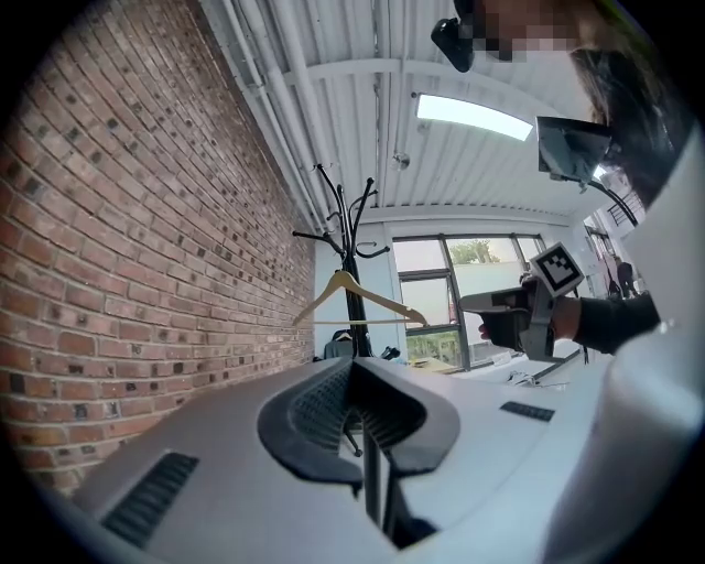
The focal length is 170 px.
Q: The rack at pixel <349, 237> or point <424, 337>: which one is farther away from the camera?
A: point <424, 337>
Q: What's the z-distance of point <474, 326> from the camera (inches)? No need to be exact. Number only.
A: 87
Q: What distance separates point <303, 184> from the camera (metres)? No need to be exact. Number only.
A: 1.47
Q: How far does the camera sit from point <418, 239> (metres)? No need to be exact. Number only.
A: 2.62
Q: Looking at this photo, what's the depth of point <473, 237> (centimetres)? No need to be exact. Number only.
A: 261
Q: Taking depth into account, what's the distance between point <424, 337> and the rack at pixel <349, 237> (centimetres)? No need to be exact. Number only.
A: 219
